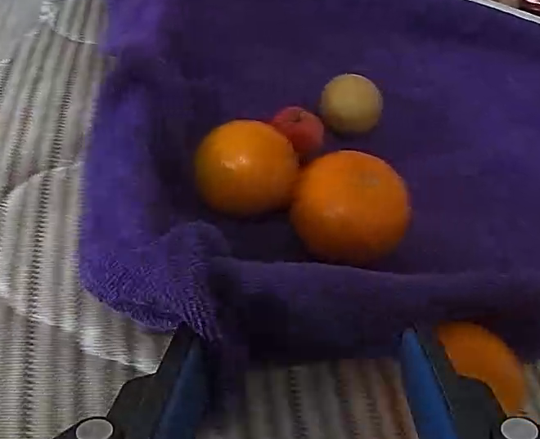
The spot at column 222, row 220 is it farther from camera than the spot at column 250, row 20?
Nope.

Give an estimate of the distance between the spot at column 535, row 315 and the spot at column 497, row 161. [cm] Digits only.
10.4

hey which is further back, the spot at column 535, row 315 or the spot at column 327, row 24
spot at column 327, row 24

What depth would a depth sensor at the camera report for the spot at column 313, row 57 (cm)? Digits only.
24.9

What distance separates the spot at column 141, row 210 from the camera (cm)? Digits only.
12.6

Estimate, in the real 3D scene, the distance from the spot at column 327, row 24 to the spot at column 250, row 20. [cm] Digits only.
4.6

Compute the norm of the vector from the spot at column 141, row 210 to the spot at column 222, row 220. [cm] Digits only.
4.3

